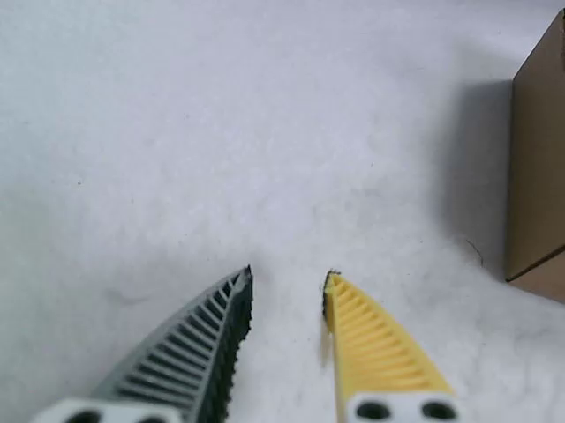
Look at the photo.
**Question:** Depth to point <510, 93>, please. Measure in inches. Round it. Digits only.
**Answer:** 10

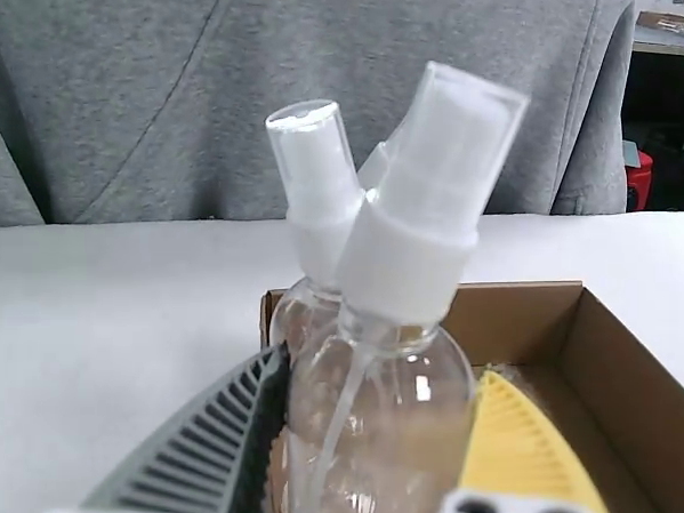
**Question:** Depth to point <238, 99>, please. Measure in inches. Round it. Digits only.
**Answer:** 13

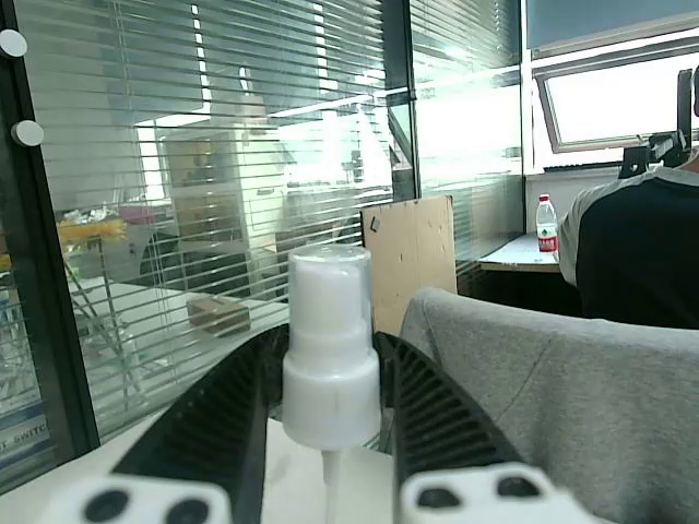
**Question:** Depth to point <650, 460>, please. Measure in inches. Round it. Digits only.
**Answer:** 19

